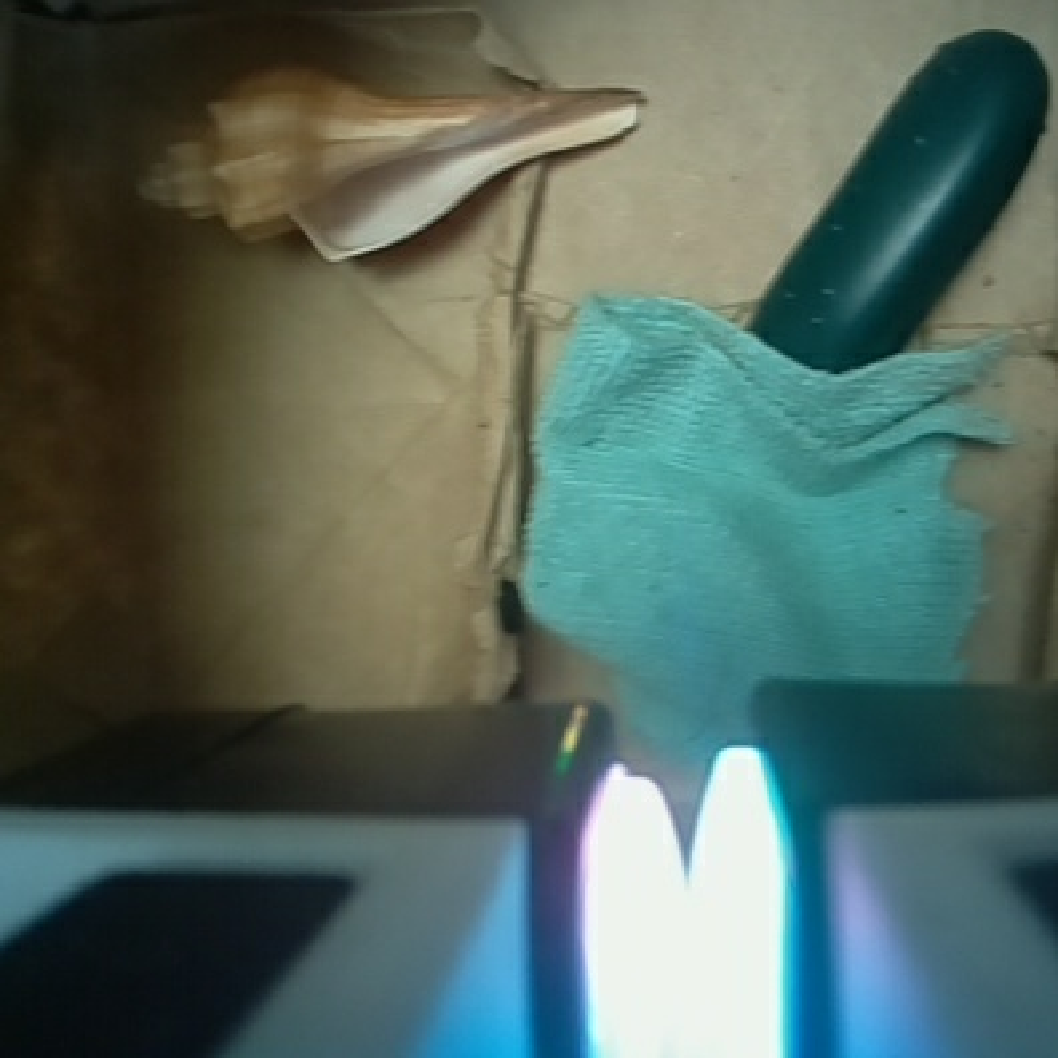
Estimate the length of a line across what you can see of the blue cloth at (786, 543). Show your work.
True size ≈ 8.4 cm
Endpoints: (532, 512), (980, 568)
Size in pixels = √((980 − 532)² + (568 − 512)²) = 451 px
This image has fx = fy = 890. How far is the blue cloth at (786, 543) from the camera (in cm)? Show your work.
Distance from the camera = focal length × true size ÷ size in pixels = 890 × 8.4 ÷ 451 = 16.6 cm
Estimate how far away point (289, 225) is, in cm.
14.9
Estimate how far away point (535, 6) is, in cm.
16.0
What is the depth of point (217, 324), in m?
0.176
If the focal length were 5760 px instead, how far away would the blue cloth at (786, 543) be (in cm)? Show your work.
Distance from the camera = focal length × true size ÷ size in pixels = 5760 × 8.4 ÷ 451 = 107.3 cm
